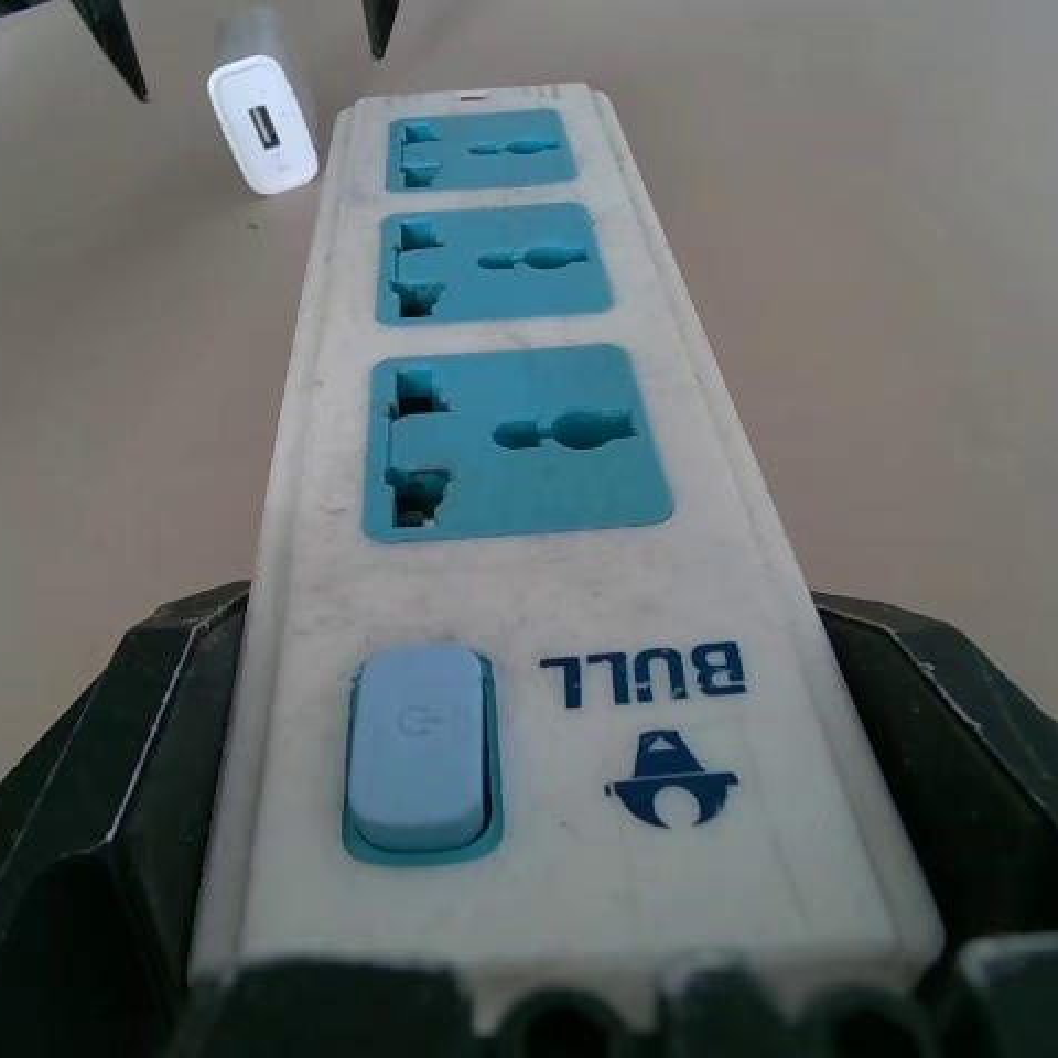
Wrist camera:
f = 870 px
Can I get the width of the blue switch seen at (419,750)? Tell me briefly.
About 1.2 centimeters, judging by the image.

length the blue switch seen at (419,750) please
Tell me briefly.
Looks like 1.7 centimeters.

